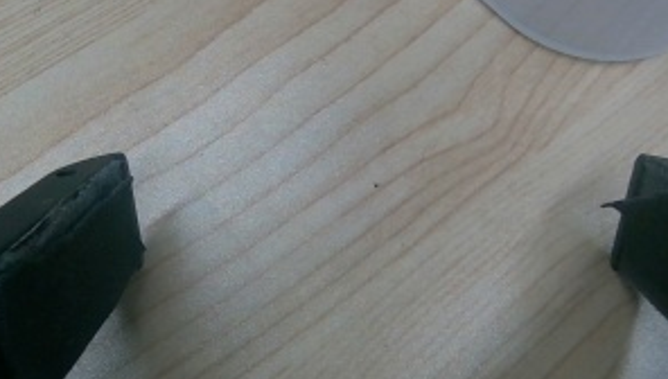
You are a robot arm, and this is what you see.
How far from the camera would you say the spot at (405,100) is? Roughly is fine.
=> The depth of the spot at (405,100) is 109 mm.
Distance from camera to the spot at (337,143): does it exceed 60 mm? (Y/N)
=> Y
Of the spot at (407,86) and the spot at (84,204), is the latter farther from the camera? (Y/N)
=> N
